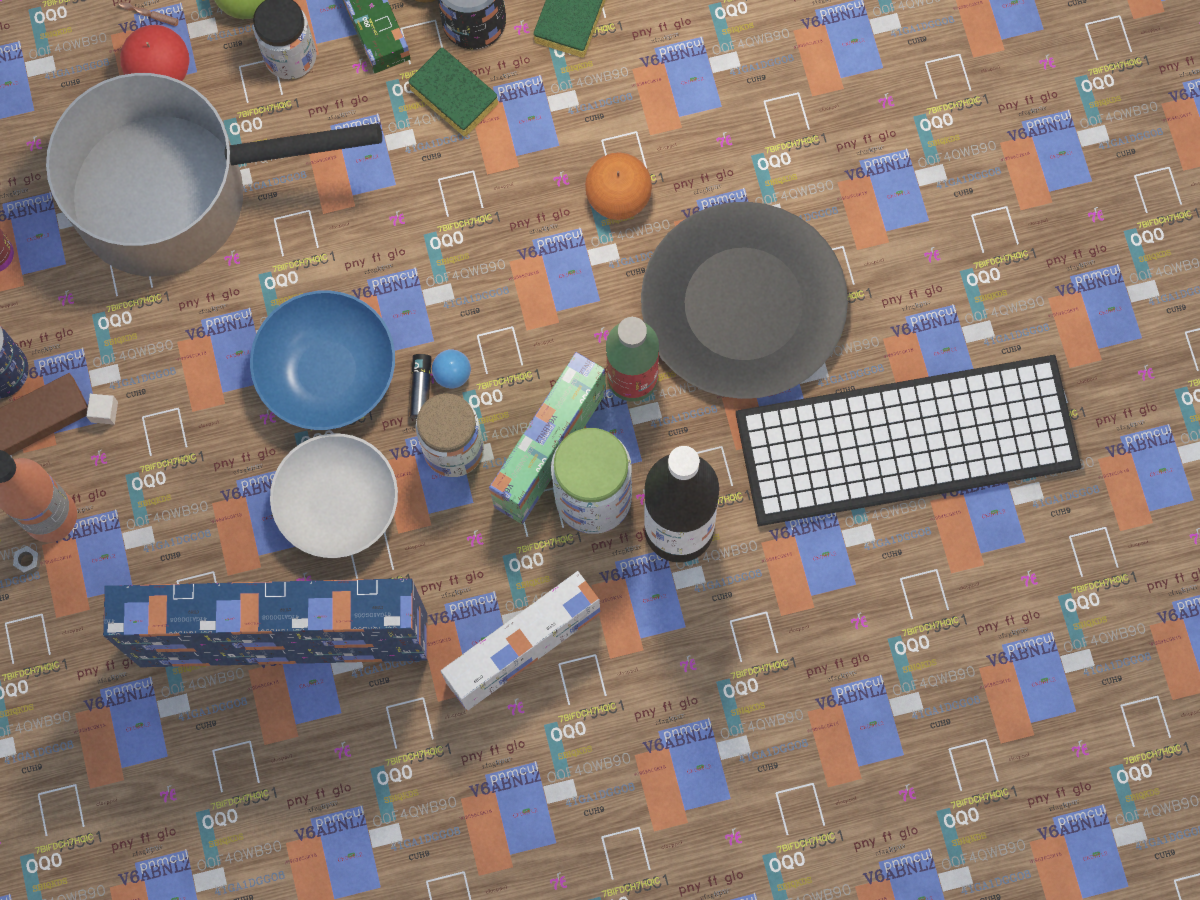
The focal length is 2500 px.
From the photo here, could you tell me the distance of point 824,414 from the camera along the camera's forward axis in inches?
107.65

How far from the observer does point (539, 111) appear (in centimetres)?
284.6

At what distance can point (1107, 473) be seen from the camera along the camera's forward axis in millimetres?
2730

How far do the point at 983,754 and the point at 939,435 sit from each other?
0.35m

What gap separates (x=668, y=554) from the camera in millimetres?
2683

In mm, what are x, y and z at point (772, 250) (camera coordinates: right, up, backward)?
(193, 223, -2794)

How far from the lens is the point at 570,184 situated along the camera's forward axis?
2823mm

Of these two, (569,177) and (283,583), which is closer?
(283,583)

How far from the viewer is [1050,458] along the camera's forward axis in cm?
271.8

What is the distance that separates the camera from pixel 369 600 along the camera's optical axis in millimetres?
2511

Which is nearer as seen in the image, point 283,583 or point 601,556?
point 283,583

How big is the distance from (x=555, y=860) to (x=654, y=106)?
33.71 inches

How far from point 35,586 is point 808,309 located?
89.9cm

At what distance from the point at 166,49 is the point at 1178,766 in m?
1.36

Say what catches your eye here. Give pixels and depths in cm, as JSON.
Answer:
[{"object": "battery", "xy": [419, 383], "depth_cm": 274.6}, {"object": "box", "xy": [522, 641], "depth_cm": 260.9}]

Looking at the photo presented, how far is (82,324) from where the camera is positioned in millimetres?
2791

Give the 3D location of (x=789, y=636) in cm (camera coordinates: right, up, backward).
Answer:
(20.4, -20.1, -269.1)

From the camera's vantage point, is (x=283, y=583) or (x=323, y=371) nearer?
(x=283, y=583)
